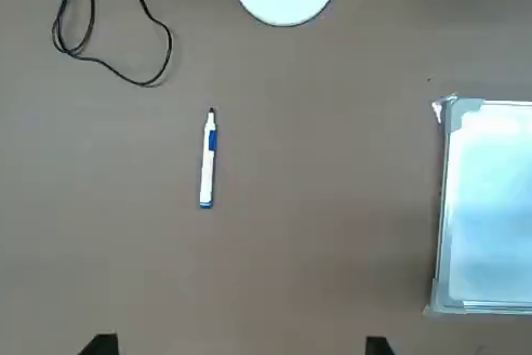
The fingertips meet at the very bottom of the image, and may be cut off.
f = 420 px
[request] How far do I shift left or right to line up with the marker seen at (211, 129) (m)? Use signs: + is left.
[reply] 0.074
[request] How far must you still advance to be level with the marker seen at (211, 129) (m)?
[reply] 0.431
